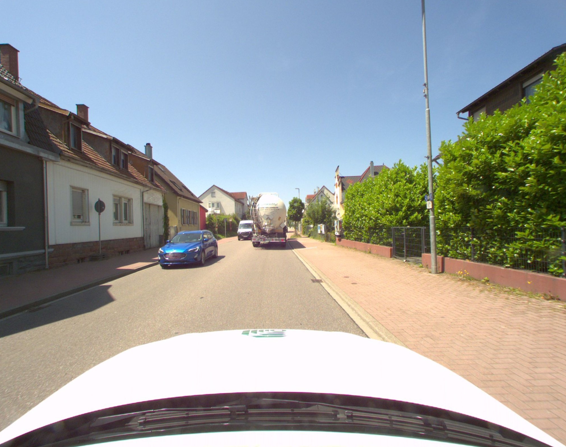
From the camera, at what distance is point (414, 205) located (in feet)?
38.1

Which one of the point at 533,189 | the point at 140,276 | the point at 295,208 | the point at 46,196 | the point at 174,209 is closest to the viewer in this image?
the point at 533,189

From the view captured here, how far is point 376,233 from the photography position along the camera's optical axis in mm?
13404

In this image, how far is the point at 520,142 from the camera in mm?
5648

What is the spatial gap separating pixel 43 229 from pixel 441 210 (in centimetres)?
1370

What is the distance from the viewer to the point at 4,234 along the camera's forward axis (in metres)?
8.04

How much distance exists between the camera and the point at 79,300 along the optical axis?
236 inches

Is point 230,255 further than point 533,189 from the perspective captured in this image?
Yes

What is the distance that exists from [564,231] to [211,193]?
68981 millimetres

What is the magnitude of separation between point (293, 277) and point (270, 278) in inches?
28.5

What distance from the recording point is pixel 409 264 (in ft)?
31.7

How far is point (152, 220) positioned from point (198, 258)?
11671 millimetres

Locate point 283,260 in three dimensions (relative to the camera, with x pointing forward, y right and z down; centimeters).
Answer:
(1243, -3, 168)

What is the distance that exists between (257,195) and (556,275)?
598 inches

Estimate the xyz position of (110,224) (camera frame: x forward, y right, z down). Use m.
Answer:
(14.26, -9.50, 0.06)

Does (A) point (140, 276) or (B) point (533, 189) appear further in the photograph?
(A) point (140, 276)

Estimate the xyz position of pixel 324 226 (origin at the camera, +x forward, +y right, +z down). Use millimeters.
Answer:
(25928, 3692, 297)

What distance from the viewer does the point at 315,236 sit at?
3114 centimetres

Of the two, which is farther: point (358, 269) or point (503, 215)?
point (358, 269)

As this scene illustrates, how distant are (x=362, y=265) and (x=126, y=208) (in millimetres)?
14478

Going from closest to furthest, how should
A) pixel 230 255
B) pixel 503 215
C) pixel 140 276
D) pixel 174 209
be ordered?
pixel 503 215 → pixel 140 276 → pixel 230 255 → pixel 174 209

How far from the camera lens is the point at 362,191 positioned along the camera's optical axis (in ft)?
52.0

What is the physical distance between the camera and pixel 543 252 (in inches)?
218
